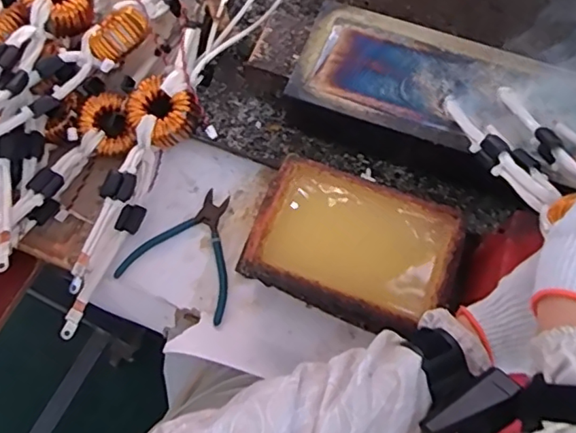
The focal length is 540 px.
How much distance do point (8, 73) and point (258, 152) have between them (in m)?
0.285

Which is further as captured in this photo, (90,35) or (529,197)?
(90,35)

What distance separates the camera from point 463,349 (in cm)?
40.5

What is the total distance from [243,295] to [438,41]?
14.10 inches

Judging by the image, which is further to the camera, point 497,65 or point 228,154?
point 228,154

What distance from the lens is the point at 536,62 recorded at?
0.584 meters

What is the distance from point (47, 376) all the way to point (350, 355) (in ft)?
3.590

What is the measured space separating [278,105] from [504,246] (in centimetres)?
32.2

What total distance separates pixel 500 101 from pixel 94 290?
1.589 feet

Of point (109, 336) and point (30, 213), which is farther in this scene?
point (109, 336)

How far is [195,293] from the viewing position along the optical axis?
595mm

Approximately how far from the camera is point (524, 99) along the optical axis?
58.0 centimetres

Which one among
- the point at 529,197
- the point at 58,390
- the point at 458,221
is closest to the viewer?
the point at 529,197

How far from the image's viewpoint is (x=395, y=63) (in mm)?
606

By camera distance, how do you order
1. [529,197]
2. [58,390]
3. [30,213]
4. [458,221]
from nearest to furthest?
1. [529,197]
2. [458,221]
3. [30,213]
4. [58,390]

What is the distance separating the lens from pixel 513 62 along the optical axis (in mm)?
592

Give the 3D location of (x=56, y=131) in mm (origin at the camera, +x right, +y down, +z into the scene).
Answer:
(-284, -105, 667)

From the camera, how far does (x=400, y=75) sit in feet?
1.967

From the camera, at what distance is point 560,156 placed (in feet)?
1.617

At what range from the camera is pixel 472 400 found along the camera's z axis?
364 mm

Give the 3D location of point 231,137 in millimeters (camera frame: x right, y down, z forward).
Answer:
(-69, -96, 665)

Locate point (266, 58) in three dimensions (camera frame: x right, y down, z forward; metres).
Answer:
(-0.025, -0.181, 0.621)

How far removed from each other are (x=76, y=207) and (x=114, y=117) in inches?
4.84
